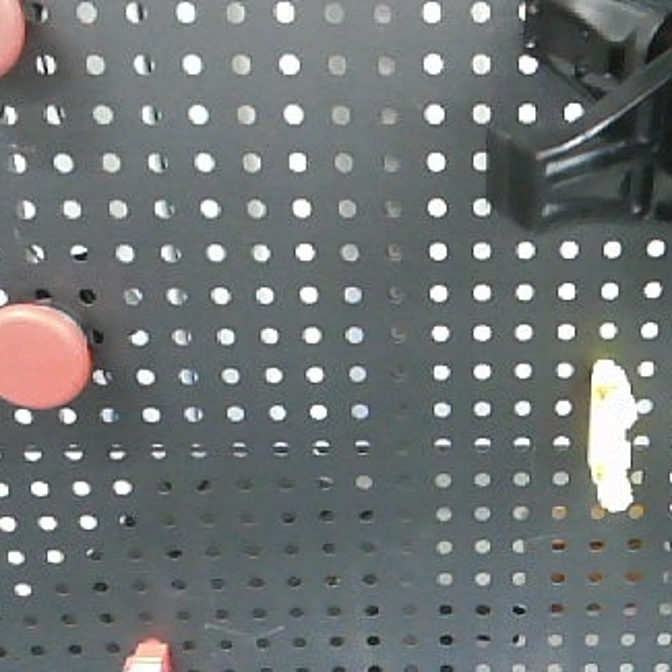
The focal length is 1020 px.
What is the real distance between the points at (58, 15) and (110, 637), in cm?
24.6
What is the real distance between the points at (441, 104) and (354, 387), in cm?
10.9
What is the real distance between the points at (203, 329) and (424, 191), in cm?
9.6
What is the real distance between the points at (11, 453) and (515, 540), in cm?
20.2
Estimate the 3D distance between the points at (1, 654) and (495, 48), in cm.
32.1
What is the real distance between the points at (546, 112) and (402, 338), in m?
0.096
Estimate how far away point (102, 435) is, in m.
0.394
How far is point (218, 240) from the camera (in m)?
0.361
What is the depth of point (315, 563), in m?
0.422
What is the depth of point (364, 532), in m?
0.418
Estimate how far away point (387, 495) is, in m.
0.411
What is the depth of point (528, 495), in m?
0.413
